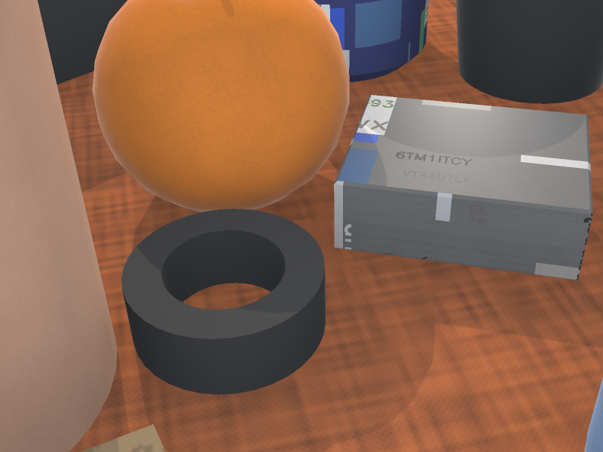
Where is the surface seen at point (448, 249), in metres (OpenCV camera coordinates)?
(0.042, 0.007, 0.235)

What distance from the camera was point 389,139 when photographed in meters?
0.248

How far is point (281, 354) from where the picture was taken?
19.9cm

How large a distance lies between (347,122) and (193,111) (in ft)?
0.336

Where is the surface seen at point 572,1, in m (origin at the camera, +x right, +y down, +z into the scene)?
(0.095, -0.079, 0.285)

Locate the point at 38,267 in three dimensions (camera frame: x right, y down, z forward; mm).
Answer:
(-52, 8, 162)

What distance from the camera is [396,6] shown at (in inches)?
12.39

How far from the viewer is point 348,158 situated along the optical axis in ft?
0.789

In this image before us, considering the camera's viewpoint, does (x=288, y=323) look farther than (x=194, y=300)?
No

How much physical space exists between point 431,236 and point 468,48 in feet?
0.381

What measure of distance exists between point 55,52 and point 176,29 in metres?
0.135

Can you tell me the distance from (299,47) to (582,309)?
10.5 centimetres

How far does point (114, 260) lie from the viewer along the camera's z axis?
24.4 cm

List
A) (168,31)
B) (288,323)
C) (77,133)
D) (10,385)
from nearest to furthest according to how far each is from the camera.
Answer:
(10,385)
(288,323)
(168,31)
(77,133)

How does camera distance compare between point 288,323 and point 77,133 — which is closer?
point 288,323

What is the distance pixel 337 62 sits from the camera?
0.235 m

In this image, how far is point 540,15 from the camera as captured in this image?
0.289 m

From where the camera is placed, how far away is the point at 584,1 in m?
0.285

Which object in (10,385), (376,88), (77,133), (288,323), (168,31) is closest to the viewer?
(10,385)

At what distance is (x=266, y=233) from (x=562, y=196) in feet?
0.267

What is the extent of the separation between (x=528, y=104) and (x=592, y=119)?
25 mm

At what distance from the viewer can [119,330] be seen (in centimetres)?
22.0
